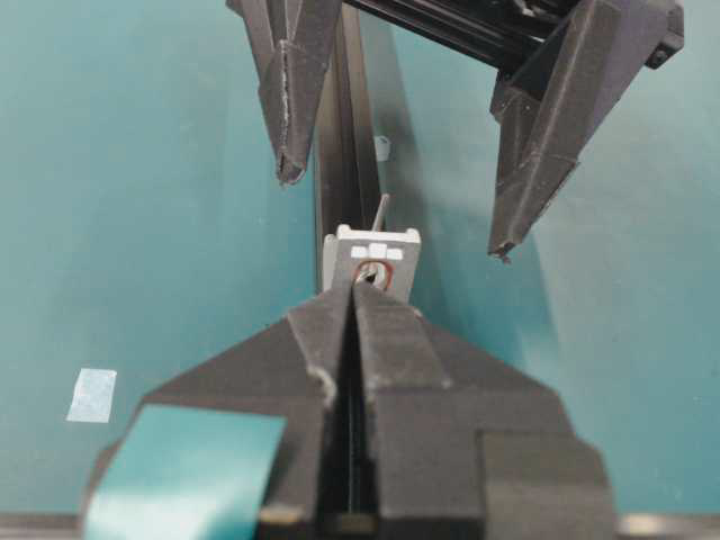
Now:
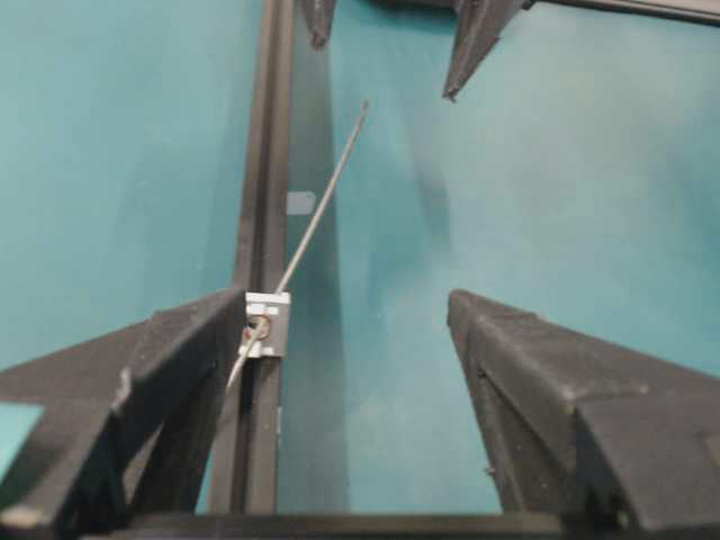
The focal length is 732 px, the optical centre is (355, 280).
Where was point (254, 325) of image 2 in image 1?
[374, 277]
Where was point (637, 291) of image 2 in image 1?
out of view
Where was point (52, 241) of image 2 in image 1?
[78, 190]
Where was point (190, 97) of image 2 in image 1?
[230, 27]
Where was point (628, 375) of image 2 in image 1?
on the gripper
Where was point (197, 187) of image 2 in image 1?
[249, 126]
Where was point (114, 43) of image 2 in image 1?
out of view
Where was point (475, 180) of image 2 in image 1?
hidden
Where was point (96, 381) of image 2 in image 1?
on the gripper
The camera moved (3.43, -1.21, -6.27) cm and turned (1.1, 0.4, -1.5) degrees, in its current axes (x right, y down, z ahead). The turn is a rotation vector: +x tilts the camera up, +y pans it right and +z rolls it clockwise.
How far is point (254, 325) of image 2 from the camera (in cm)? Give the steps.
Match in image 1: (374, 277)
Lens distortion: small
With the camera's turn undone = (374, 277) rotated by (-1.1, -0.4, 1.5) degrees = (369, 291)
Parallax in x = 369 − 254 = 115 px
Pixels from centre = 369 − 355 = 14 px
Depth = (focal length × move right − pixels from centre × move ahead) ÷ parallax = (732 × 3.43 − 14 × (-6.27)) ÷ 115 = (2510.76 − (-87.78)) ÷ 115 = 2598.54 ÷ 115 = 22.6 cm
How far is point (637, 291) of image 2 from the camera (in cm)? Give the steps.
Match in image 1: out of view, so can't triangulate
Estimated depth ≈ 35.8 cm
